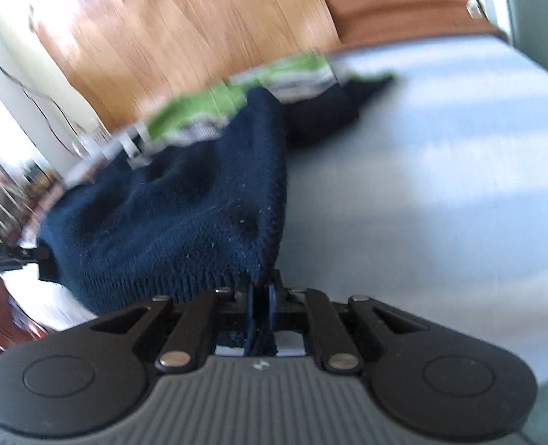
What's the straight distance from point <452, 368> over to point <61, 38> in inches? Digits only. Answer: 38.7
Find out if point <206, 63> is farther than 40 inches from the camera
(yes/no) Answer: no
Point <452, 368>: more than 3 inches from the lens or not? (yes/no) Answer: no
depth from camera for point <437, 225>
Use inches. Digits only. Answer: 6.8
Point <419, 24> and point <288, 40>: distance in inches? Digits only. Answer: 10.8
